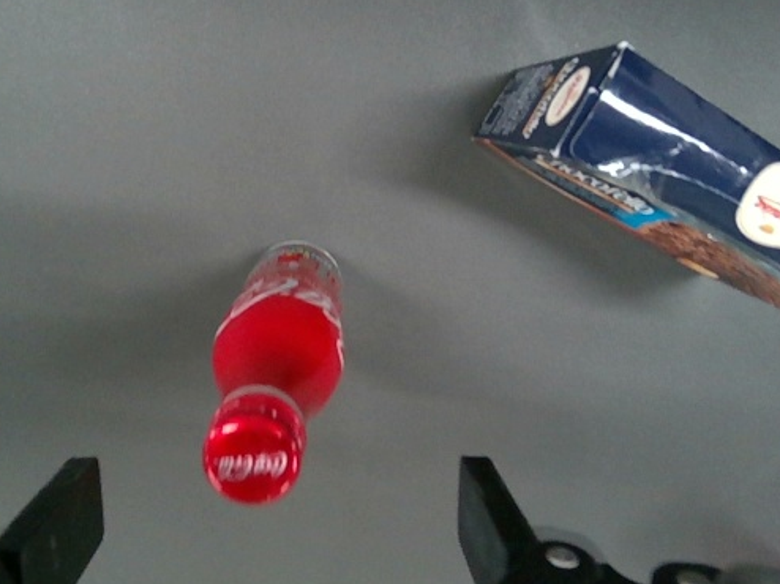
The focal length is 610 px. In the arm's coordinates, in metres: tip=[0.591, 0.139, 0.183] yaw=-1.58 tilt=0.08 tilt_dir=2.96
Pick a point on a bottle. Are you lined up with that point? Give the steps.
Bottle: pixel (278, 344)
Spot straight below the gripper: (278, 438)
Error right in the picture ≈ -0.003 m
Error up in the picture ≈ 0.010 m
Picture right, in the arm's axes = (cos(yaw), sin(yaw)) = (cos(-1.58), sin(-1.58)) = (-0.009, -1.000)
Picture up, in the arm's axes = (-sin(yaw), cos(yaw)) = (1.000, -0.009)
Move = error right × picture right + error up × picture up = -0.003 × (-0.009, -1.000) + 0.010 × (1.000, -0.009) = (0.010, 0.003) m
Goal = tip + move = (0.591, 0.139) + (0.010, 0.003) = (0.601, 0.142) m
Distance to move = √(0.010² + 0.003²) = 0.010 m
Lined up (within 0.02 m)? 0.010 < 0.02, so yes
